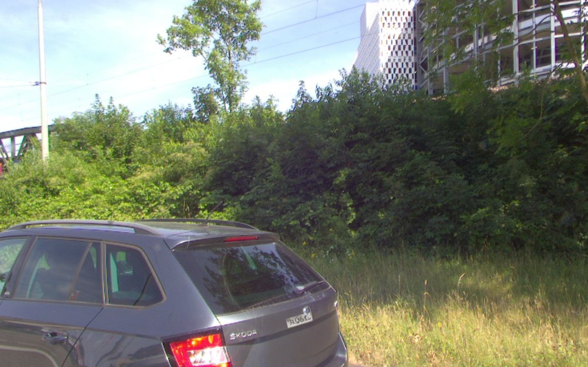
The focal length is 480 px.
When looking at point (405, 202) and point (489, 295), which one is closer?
point (489, 295)

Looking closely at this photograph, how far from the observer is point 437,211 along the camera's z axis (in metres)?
10.2

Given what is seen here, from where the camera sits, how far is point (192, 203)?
13755 millimetres

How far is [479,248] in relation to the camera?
9691 millimetres

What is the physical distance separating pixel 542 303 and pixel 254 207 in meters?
7.90

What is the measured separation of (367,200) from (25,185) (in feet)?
42.4

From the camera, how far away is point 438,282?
775 cm

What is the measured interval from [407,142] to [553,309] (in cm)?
707

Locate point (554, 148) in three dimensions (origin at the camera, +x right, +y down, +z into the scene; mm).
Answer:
(6844, -869, 12472)

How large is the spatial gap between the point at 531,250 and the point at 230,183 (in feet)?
25.1

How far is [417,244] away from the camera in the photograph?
9.87 meters

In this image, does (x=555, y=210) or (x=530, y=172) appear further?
(x=530, y=172)

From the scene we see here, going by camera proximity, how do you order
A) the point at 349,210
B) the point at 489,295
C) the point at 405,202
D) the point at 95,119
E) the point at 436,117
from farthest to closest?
the point at 95,119
the point at 436,117
the point at 349,210
the point at 405,202
the point at 489,295

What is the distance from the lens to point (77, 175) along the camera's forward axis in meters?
17.6

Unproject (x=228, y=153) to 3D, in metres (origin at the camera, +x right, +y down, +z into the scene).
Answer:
(-1.83, -0.79, 13.36)

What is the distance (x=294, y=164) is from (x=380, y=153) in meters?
2.32

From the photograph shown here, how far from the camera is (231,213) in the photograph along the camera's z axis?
11018 mm

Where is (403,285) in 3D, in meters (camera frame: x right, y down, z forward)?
(1.80, 1.62, 7.72)

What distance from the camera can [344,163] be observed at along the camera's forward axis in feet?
40.5

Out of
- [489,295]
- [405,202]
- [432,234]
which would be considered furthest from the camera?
[405,202]

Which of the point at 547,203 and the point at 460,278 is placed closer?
the point at 460,278

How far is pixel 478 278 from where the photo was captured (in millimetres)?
7758

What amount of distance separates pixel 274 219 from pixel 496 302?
18.1 ft
